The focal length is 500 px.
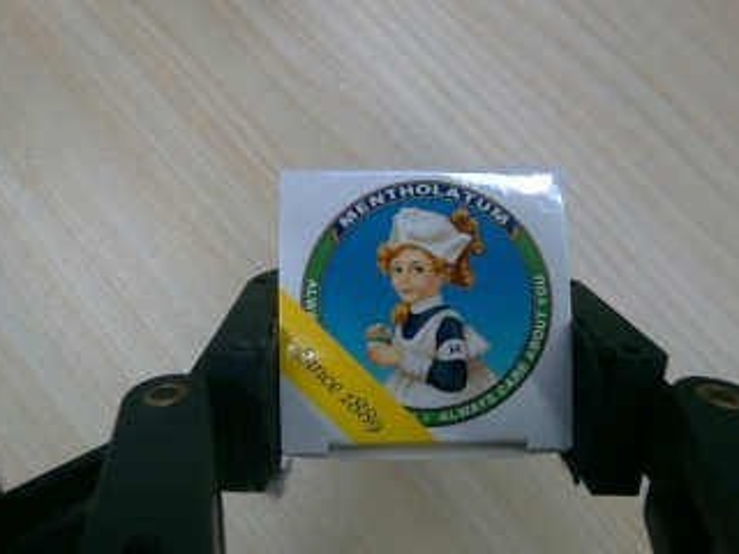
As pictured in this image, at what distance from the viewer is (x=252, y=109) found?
201 millimetres

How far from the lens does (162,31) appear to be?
0.206 metres

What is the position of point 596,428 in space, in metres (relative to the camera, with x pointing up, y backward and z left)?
(-0.022, -0.074, -0.034)

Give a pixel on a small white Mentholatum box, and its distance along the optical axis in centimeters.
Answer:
[428,312], 8.1 centimeters

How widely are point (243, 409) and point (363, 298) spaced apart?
25 mm

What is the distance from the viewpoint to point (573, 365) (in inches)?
3.19

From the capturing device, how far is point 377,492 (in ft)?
0.583

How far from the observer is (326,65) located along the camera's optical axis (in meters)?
0.206

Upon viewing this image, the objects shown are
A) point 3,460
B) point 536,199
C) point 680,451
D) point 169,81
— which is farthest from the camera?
point 169,81

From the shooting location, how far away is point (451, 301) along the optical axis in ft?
0.267

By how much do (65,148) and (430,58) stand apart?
0.151 m

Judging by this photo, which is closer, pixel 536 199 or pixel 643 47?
pixel 536 199

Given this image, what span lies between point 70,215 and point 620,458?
198mm

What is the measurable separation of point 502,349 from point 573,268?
12.8 centimetres

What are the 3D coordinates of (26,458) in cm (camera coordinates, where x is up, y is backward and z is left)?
(-6.4, -17.6, 12.1)

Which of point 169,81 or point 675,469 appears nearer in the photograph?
point 675,469

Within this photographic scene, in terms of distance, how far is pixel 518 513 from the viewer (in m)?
0.178

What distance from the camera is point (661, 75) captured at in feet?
0.690
